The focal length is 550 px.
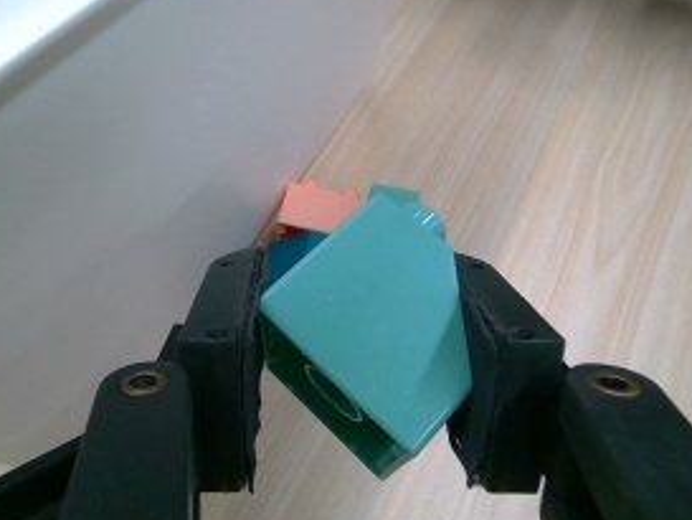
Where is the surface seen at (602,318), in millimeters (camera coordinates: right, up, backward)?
(105, -24, -236)

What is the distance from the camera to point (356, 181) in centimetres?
25.6

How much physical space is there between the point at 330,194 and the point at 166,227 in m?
0.080

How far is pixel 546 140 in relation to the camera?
28.4 cm

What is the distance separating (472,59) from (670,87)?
10.9cm

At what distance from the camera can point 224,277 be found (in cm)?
9.2

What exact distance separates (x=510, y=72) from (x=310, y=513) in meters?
0.246

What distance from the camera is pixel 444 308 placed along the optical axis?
92 mm

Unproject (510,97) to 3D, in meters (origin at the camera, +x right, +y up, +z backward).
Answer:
(0.086, 0.085, -0.297)

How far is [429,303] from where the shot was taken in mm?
92

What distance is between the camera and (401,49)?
1.006 ft

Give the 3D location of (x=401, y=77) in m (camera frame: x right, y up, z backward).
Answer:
(0.029, 0.096, -0.295)

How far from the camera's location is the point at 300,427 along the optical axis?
7.74 inches

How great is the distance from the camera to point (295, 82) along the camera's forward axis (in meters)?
0.191

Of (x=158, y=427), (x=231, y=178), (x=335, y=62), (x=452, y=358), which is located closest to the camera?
(x=158, y=427)

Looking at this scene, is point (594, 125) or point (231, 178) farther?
point (594, 125)

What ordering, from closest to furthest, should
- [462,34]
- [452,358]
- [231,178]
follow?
[452,358]
[231,178]
[462,34]

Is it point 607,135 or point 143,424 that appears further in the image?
point 607,135

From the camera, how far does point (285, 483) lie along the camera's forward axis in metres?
0.187

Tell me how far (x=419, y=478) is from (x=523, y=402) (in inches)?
5.10

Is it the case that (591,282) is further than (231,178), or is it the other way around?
(591,282)

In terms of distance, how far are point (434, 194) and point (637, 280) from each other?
0.094m
